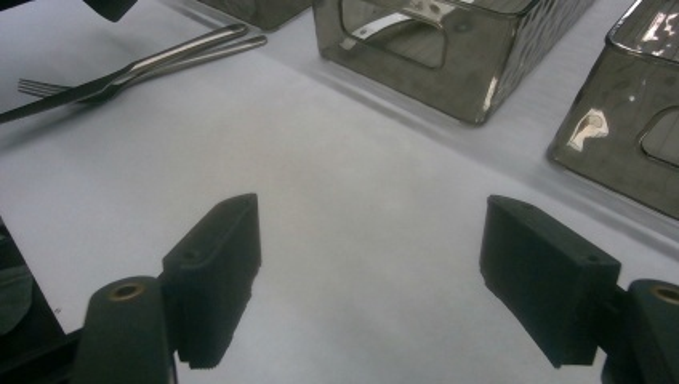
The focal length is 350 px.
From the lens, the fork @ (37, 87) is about 286 mm away.
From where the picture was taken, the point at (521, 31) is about 181 mm away.
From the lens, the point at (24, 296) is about 250 mm away.
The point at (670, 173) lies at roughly 166 mm from the camera.
